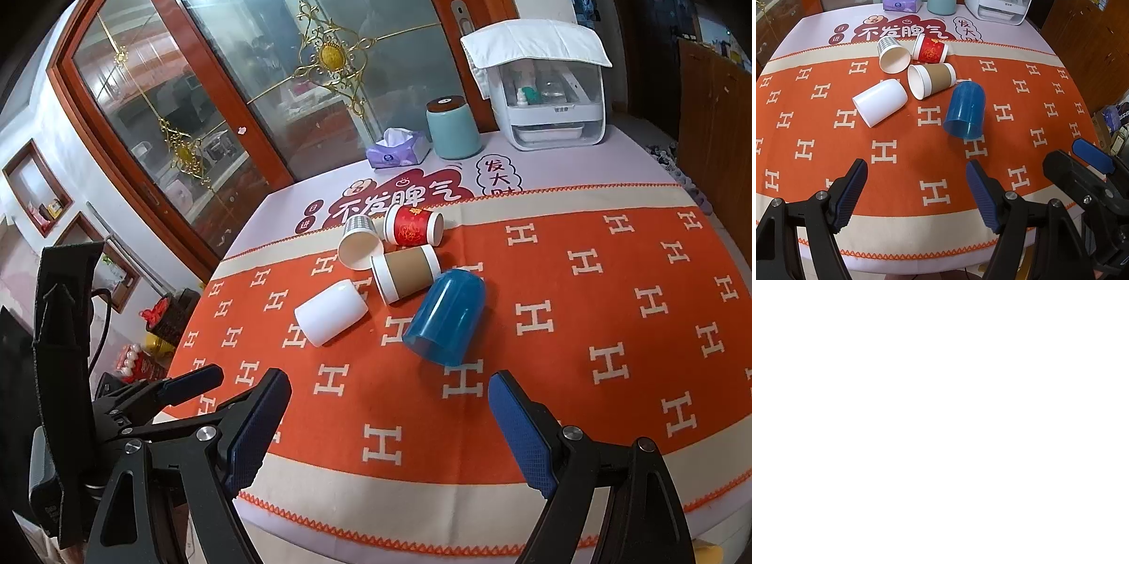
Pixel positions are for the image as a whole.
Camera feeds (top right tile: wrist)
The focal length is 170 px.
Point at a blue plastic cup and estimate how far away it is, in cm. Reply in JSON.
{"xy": [965, 114], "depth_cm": 28.3}
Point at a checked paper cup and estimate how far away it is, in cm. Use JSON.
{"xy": [892, 58], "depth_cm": 36.8}
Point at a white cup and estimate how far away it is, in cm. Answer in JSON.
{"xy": [880, 102], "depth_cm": 30.1}
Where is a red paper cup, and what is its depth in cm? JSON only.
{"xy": [929, 52], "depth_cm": 37.9}
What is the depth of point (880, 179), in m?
0.279
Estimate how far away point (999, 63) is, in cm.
44.1
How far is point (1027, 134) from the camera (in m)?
0.331
